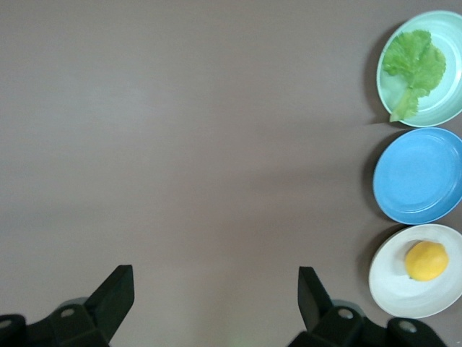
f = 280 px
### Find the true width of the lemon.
around 8.4 cm

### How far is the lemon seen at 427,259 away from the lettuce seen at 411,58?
around 39.5 cm

